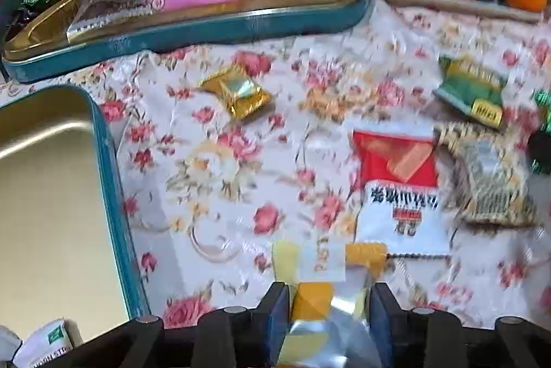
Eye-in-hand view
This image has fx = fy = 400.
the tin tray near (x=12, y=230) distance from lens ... 0.18 meters
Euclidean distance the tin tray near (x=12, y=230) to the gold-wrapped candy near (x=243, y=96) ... 0.16 meters
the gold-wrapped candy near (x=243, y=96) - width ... 0.02 meters
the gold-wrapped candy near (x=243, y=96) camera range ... 0.23 meters
